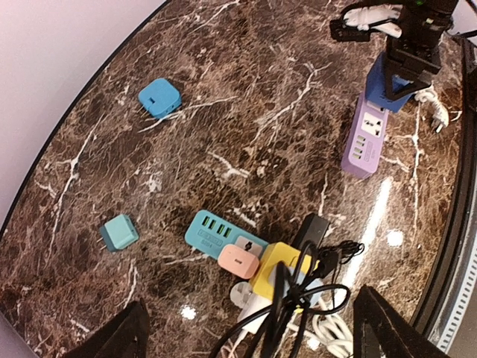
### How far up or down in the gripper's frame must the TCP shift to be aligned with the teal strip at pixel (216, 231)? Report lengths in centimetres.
down 10.2 cm

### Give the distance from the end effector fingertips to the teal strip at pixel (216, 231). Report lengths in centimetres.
around 22.8 cm

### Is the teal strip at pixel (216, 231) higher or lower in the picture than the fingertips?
higher

